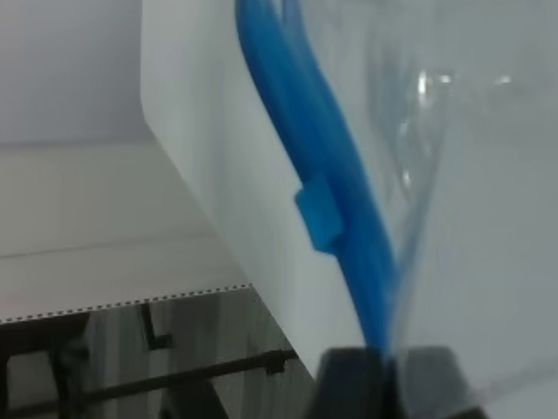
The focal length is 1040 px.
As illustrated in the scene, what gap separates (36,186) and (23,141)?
1.172 feet

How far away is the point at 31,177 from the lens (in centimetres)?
124.5

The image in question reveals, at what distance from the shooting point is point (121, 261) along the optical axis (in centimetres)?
140.1

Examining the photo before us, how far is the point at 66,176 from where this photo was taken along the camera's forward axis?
1.26 m

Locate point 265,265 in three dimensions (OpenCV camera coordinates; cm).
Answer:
(-0.7, 3.0, 55.8)

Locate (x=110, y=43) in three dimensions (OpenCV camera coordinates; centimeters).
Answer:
(-13.6, -13.5, 85.9)

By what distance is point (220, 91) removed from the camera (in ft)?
1.92

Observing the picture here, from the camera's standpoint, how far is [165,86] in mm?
673

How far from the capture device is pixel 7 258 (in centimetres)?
133.7

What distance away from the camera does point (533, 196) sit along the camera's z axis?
31.5cm

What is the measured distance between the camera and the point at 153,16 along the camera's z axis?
677mm

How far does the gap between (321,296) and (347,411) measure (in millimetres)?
398

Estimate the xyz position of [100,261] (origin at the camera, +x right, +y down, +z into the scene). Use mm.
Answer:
(-231, 67, 1390)

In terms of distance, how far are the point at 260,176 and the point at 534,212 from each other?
0.25 meters

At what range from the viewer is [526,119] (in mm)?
314
